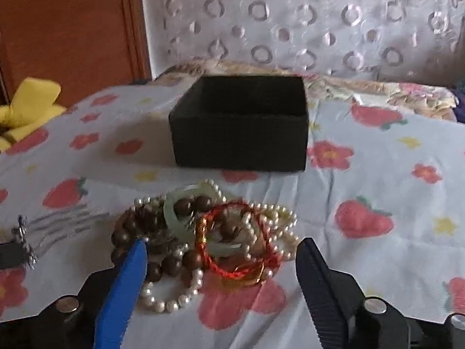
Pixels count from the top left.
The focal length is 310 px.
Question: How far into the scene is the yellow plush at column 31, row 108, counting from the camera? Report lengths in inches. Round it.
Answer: 26 in

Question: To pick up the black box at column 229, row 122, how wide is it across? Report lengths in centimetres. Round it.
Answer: 12 cm

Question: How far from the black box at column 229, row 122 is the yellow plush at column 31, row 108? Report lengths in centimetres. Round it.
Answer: 64 cm

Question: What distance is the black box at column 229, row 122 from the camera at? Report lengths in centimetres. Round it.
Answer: 27 cm

